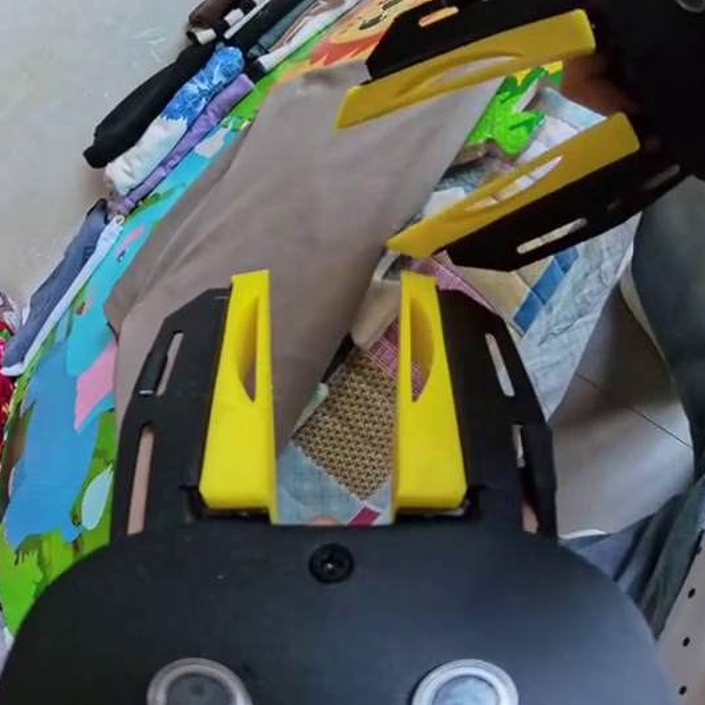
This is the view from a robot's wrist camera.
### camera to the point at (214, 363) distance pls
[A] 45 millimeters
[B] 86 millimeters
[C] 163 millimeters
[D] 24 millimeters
[B]

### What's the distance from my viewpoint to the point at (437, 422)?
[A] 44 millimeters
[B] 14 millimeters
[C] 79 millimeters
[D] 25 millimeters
[C]

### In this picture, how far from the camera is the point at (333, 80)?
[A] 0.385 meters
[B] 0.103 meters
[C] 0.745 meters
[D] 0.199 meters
[A]

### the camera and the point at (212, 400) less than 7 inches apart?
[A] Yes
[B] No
[A]

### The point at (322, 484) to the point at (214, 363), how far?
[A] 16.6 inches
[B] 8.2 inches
[B]

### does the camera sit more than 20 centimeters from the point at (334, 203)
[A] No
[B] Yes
[B]

